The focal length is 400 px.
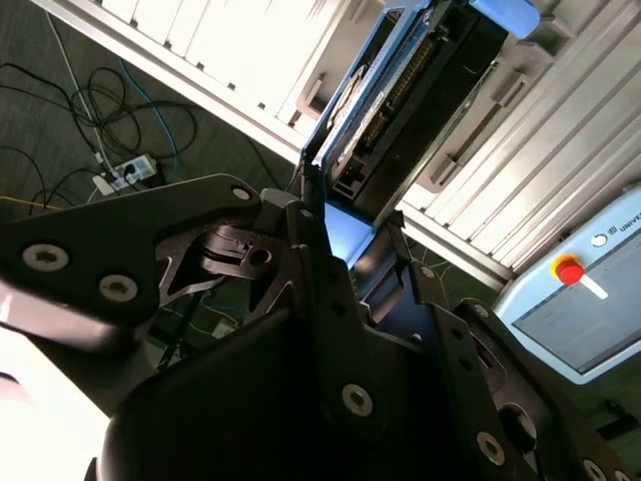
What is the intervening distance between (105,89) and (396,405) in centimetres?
147.6

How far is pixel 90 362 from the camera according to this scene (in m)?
0.065

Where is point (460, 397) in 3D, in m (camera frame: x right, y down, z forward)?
(0.028, 0.031, 0.078)

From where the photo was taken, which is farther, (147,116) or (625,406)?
(625,406)

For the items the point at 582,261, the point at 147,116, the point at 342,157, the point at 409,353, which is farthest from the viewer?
the point at 147,116

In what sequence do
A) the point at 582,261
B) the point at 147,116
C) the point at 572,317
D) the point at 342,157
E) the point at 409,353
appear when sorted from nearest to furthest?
the point at 409,353, the point at 342,157, the point at 582,261, the point at 572,317, the point at 147,116

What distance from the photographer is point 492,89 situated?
0.431 m

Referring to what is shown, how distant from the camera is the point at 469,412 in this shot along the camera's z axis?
0.249 feet

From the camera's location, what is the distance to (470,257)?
0.548m

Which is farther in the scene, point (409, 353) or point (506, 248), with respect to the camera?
point (506, 248)

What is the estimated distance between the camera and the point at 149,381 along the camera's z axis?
0.201 feet

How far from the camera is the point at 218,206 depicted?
0.326 ft

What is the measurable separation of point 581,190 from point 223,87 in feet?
1.500

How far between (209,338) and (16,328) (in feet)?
5.911

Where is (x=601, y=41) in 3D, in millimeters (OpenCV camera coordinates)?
(298, -208, 413)

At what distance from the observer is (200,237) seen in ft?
0.335

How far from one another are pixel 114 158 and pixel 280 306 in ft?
4.904

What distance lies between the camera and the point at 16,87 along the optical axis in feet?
4.180

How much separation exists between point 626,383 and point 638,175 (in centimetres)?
178.7

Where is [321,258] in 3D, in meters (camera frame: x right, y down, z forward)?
(0.000, 0.005, 0.097)

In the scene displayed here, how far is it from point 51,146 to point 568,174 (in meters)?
1.541

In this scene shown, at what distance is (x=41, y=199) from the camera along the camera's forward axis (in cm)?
146.7

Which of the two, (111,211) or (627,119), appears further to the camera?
(627,119)
